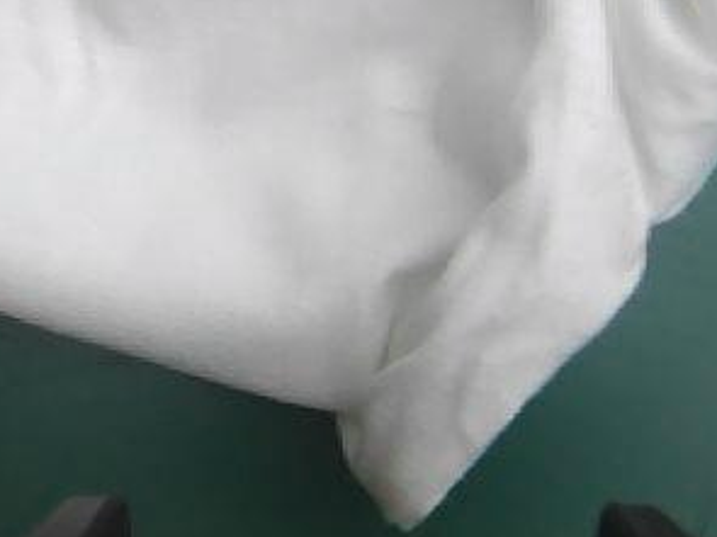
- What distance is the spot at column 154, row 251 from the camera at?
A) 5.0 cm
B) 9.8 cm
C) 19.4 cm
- C
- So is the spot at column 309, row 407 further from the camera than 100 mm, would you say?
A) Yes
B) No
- A
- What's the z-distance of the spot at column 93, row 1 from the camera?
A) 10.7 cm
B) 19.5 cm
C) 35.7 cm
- B
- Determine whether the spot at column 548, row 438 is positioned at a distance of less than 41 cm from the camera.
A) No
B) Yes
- B
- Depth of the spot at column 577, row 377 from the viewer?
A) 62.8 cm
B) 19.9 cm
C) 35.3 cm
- B
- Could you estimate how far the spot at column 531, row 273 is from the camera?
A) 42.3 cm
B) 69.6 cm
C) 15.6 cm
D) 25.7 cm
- C
